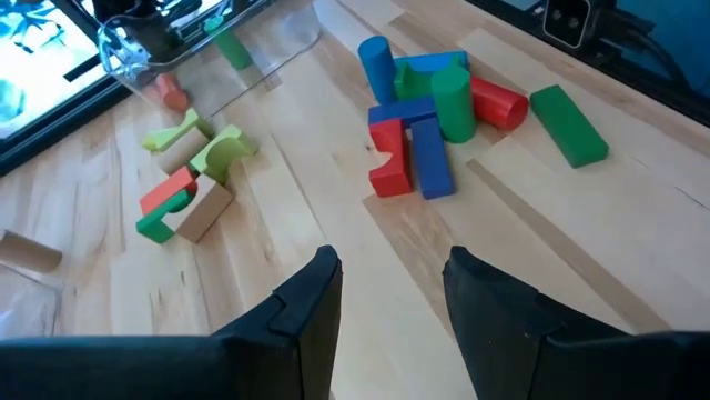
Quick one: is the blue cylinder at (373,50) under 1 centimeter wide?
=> no
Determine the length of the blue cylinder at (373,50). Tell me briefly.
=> 6.3 centimeters, roughly.
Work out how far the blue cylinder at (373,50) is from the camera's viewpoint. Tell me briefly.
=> Depth: 32.3 centimeters.
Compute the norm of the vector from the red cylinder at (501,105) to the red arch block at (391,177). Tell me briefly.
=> Around 10.6 centimeters, point to point.
